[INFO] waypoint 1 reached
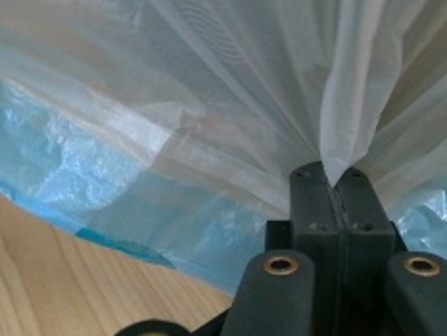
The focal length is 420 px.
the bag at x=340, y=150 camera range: 11 cm
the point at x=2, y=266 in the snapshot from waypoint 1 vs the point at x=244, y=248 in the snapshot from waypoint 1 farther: the point at x=2, y=266 in the snapshot from waypoint 1
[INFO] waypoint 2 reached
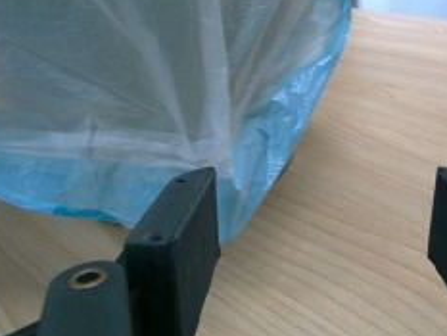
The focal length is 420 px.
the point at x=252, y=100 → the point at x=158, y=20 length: 5 cm
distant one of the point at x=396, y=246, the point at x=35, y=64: the point at x=396, y=246
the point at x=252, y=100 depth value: 18 cm
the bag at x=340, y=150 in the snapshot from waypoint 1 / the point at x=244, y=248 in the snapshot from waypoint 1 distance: 5 cm
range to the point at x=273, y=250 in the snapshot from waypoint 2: 22 cm
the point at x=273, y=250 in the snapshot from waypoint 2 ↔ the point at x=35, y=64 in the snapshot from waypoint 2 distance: 14 cm
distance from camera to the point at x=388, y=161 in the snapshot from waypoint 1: 12 cm
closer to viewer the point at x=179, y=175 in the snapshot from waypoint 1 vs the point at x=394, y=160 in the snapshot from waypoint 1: the point at x=394, y=160 in the snapshot from waypoint 1
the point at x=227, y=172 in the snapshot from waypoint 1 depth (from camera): 14 cm
